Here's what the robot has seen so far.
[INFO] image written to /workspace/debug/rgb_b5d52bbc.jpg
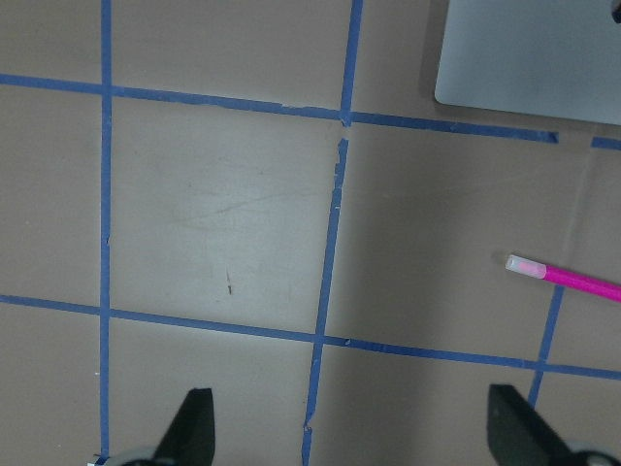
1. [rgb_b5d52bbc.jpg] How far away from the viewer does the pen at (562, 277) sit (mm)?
448 mm
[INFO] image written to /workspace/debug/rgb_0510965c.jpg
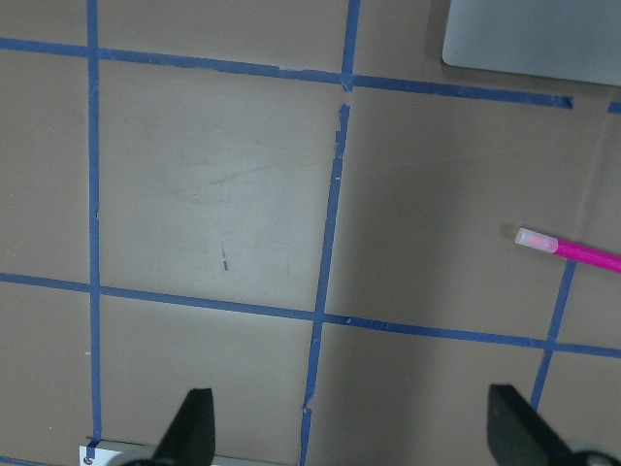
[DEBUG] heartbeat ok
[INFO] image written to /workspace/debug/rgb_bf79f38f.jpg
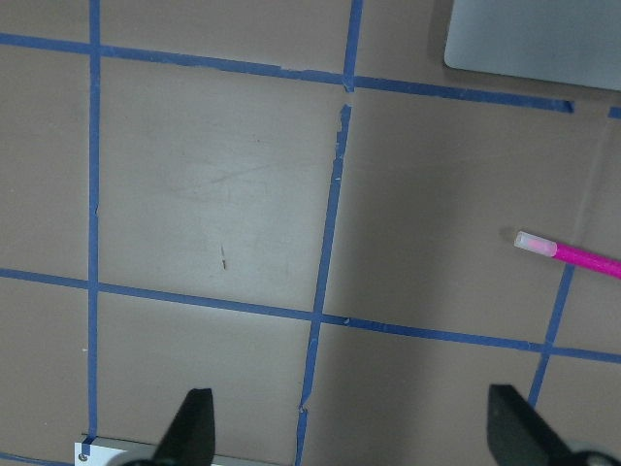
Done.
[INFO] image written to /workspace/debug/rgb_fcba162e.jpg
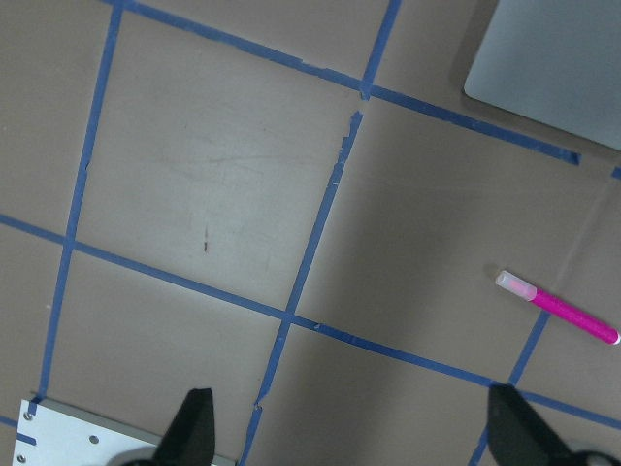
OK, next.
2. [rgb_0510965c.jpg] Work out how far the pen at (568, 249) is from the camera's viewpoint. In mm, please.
426 mm
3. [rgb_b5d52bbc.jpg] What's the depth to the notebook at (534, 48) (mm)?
406 mm
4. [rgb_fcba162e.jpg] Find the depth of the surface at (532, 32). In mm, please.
384 mm
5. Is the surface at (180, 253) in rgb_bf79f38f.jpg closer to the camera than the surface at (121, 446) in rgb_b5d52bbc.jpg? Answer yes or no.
Yes
